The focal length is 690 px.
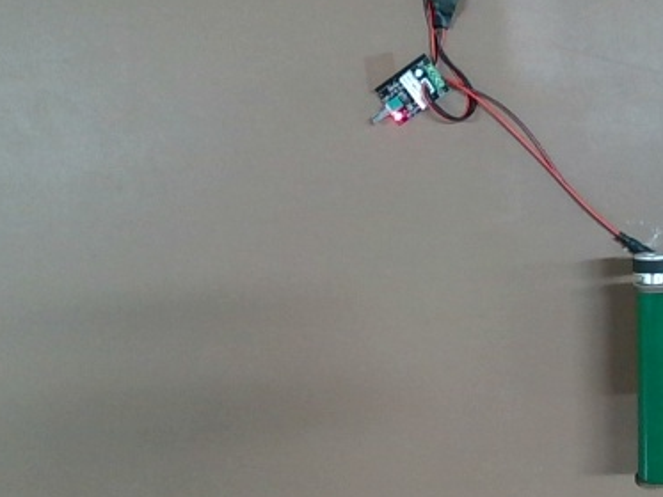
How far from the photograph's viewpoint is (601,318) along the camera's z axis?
0.550 meters

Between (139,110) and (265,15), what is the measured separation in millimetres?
130

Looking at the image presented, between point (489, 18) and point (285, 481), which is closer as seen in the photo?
point (489, 18)

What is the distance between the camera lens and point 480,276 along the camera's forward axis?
562mm

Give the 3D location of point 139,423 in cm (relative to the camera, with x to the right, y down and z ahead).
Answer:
(-16.5, 15.3, 62.1)

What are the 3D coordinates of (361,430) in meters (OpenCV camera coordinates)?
(0.027, 0.157, 0.592)

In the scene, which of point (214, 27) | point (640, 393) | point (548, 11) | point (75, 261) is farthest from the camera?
point (75, 261)

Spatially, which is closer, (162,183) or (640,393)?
(640,393)

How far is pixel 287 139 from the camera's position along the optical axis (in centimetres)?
57.5

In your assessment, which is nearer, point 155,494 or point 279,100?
point 279,100

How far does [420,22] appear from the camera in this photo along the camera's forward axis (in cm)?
54.8

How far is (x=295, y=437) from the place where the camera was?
601 millimetres

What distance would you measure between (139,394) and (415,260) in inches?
10.47

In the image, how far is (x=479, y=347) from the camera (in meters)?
0.569

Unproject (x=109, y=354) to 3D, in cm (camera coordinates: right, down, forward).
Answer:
(-18.8, 9.1, 61.8)

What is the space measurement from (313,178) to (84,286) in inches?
8.54

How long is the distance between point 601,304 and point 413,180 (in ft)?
0.617

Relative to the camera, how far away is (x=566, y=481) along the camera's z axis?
57.0 centimetres

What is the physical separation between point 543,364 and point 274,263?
24.1 cm

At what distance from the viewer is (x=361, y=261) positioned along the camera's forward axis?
0.576m

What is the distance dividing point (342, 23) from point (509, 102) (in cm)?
14.7

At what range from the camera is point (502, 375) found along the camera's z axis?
1.864 ft

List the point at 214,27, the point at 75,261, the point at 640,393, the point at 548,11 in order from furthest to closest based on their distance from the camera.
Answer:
the point at 75,261, the point at 214,27, the point at 548,11, the point at 640,393
